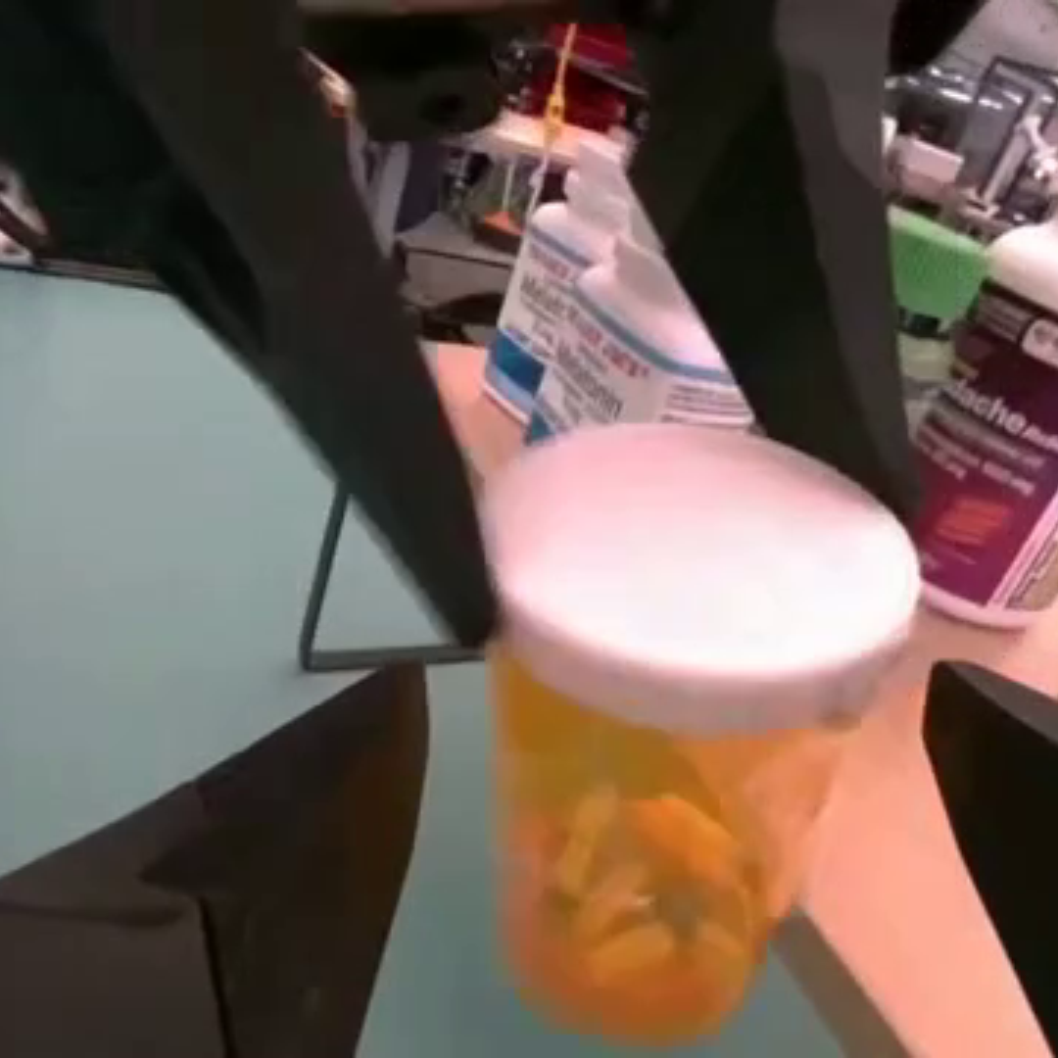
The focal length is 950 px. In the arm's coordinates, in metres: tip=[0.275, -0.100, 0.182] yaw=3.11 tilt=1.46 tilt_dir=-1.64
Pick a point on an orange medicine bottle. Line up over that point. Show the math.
Orange medicine bottle: at (665, 794)
Going straight down, the gripper lands at: (675, 696)
Error right in the image ≈ -0.002 m
Error up in the image ≈ -0.015 m
Image right, in the arm's axes = (cos(yaw), sin(yaw)) = (cos(3.11), sin(3.11)) = (-1.000, 0.032)
Image up, in the arm's axes = (-sin(yaw), cos(yaw)) = (-0.032, -1.000)
Move = error right × image right + error up × image up = -0.002 × (-1.000, 0.032) + (-0.015) × (-0.032, -1.000) = (0.002, 0.015) m
Goal = tip + move = (0.275, -0.100) + (0.002, 0.015) = (0.277, -0.085) m
Length of the move = √(0.002² + 0.015²) = 0.015 m
Lined up before moving (within 0.02 m)? 0.015 < 0.02, so yes
